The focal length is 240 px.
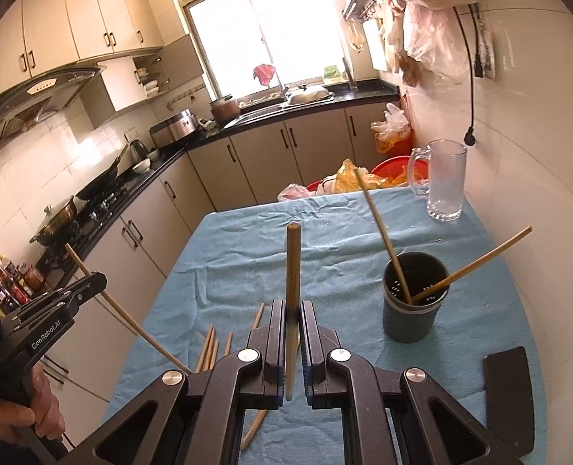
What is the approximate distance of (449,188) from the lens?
1.250 ft

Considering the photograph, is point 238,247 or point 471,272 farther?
point 238,247

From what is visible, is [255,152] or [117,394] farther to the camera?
[255,152]

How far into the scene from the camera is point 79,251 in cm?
76.6

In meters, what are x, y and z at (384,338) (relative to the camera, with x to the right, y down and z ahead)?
(0.136, 0.145, 0.293)

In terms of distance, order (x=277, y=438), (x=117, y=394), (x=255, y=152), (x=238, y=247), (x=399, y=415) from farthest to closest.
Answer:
(x=255, y=152), (x=238, y=247), (x=117, y=394), (x=277, y=438), (x=399, y=415)

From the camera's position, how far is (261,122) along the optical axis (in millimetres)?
1383

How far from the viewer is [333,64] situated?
1539 millimetres

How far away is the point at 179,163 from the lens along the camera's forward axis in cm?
147.7

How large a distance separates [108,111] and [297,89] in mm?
1309

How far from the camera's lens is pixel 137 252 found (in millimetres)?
1085

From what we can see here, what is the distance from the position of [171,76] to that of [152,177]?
3.785 feet

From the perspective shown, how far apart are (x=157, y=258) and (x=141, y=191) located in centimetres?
38.5

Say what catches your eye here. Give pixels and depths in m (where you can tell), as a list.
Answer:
- loose chopsticks [213, 345]: 0.355 m
- dark utensil holder [414, 303]
- glass mug [445, 184]
- black phone [507, 398]

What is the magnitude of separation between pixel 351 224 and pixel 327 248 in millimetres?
86

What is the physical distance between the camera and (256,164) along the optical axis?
5.170 feet

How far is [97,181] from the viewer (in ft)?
3.379

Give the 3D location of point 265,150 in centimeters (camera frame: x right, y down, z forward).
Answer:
(-13.3, -53.0, 149.8)
